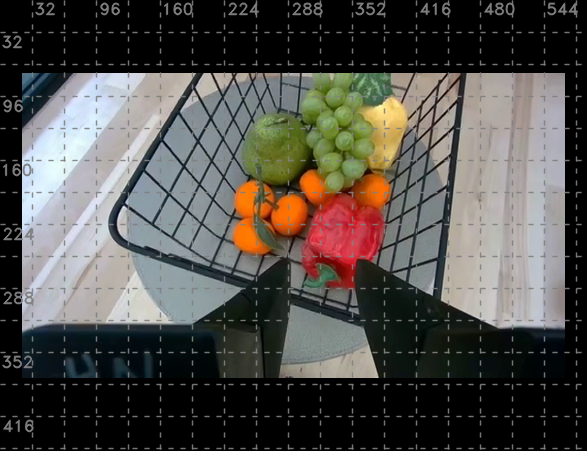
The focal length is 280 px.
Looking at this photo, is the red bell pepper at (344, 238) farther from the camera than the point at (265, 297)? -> Yes.
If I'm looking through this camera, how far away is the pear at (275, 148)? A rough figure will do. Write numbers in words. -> Two hundred eighty-four millimetres.
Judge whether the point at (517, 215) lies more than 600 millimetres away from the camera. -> No.
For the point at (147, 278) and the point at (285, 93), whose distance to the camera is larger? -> The point at (285, 93).
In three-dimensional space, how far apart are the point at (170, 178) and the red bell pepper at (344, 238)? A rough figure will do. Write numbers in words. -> Two hundred thirty-nine millimetres.
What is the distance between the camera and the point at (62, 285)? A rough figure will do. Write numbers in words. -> Two hundred ninety-five millimetres.
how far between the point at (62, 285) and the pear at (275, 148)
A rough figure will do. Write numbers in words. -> Two hundred seventy-four millimetres.
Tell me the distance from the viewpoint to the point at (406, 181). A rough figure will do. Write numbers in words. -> Three hundred fifty-two millimetres.
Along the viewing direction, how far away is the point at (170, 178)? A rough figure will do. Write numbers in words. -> Three hundred forty-eight millimetres.
